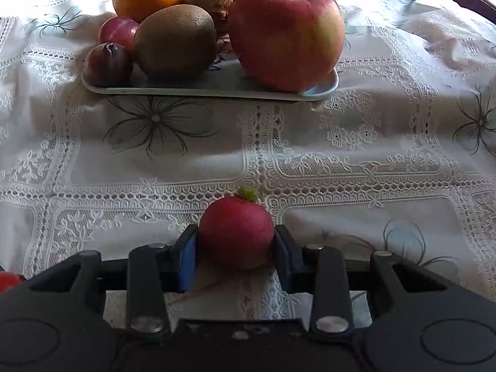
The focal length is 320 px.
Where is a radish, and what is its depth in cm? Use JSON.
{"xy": [236, 237], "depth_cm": 12.2}
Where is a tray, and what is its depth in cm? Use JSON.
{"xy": [209, 89], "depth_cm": 20.3}
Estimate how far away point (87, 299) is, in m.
0.063
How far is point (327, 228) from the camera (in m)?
0.160
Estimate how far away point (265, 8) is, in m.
0.169
